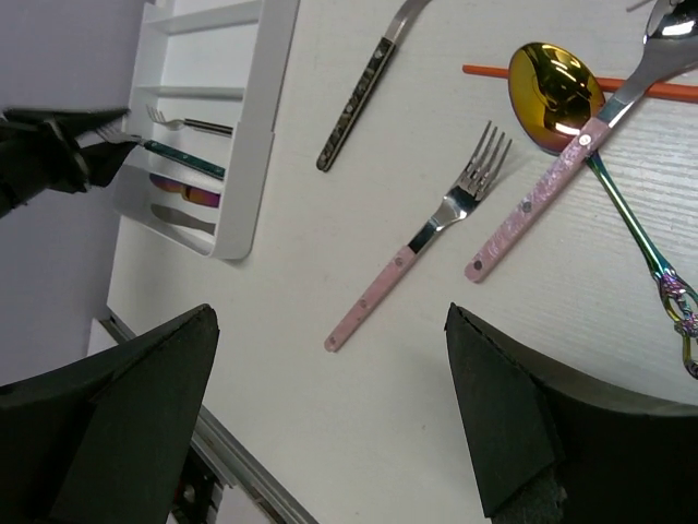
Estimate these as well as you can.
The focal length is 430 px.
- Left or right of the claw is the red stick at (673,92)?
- Right, I think.
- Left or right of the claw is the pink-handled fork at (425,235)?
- Right, I think.
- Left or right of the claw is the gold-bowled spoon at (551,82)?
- Right, I think.
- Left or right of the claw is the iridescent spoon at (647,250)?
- Right, I think.
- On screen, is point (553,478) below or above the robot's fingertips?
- In the 2D image, point (553,478) is below the robot's fingertips.
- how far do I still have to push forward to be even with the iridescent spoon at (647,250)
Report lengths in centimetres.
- Approx. 6.5 centimetres.
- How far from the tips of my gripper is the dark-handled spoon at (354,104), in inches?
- That's about 9.6 inches.
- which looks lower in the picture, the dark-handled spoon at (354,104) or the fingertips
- The fingertips are lower in the picture.
